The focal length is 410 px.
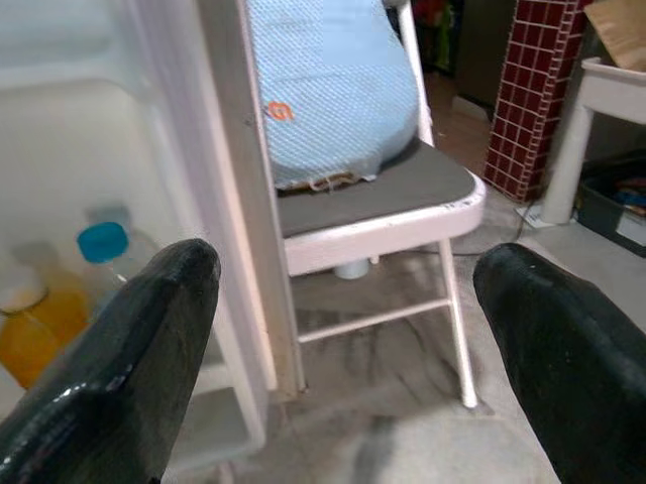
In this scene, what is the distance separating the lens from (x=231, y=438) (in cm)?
37.1

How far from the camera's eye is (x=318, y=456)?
0.68 metres

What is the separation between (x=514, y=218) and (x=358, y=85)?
811 mm

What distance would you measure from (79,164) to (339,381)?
2.086ft

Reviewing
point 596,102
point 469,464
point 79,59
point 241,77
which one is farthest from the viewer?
point 596,102

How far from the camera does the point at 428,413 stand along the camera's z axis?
2.402 ft

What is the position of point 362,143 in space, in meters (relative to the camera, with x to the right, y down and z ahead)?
(0.050, -0.118, 0.513)

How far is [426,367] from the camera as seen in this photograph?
805mm

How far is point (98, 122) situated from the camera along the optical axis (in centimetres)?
28.1

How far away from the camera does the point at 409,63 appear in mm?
566

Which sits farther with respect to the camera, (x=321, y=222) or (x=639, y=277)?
(x=639, y=277)

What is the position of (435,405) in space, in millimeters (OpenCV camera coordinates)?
(205, 307, 743)

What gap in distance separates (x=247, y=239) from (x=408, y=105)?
1.081ft

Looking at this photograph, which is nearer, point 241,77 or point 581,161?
point 241,77

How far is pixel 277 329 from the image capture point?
40.5 cm

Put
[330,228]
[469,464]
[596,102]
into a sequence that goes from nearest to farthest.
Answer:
[330,228], [469,464], [596,102]

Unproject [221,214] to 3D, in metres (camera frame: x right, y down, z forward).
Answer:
(-0.072, -0.017, 0.288)

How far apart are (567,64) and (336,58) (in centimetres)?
76.3

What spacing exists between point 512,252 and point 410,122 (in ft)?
1.63

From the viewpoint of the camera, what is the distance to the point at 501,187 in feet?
4.12

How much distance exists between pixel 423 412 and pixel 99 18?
29.19 inches

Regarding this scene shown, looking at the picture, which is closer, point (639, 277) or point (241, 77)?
point (241, 77)

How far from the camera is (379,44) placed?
0.55 meters
